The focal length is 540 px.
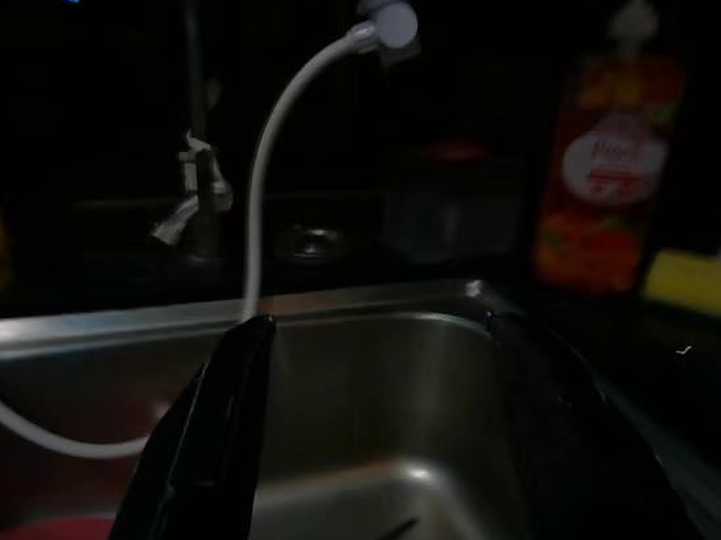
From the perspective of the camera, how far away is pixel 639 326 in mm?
424

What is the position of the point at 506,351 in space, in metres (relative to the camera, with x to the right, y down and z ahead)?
(0.026, 0.014, 0.096)

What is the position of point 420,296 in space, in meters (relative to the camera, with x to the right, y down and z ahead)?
(0.055, 0.024, 0.499)

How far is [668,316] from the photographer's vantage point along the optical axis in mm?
442

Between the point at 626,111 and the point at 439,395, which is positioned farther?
the point at 439,395

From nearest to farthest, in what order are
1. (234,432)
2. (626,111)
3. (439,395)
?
(234,432)
(626,111)
(439,395)

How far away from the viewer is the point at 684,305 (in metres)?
0.44

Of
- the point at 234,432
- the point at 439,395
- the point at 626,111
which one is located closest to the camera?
the point at 234,432

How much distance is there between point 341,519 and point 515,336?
44.6 cm

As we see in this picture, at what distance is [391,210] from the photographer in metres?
0.52

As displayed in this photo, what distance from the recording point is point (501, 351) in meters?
0.10

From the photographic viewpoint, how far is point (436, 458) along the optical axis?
1.655 ft

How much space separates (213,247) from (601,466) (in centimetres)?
43.2

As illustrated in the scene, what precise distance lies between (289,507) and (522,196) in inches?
14.17

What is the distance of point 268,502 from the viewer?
1.586ft

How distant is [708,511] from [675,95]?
284 mm

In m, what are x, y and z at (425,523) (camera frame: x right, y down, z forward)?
(0.057, 0.223, 0.481)

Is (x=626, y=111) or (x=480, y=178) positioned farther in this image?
(x=480, y=178)

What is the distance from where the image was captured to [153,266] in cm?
47.5

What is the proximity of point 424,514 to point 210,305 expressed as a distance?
26.5cm

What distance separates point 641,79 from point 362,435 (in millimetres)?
378

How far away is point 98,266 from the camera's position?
47.0 cm

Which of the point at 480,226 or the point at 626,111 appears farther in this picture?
the point at 480,226
